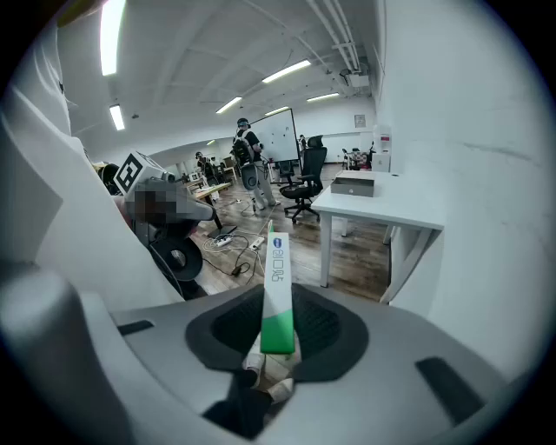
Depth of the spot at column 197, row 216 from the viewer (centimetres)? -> 18.8cm
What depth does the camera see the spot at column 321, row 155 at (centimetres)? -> 166.5cm
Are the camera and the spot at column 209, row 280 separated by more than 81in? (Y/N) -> N
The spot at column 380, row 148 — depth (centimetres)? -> 161.1cm
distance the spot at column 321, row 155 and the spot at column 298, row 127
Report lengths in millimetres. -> 5514mm
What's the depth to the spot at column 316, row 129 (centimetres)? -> 538.3cm
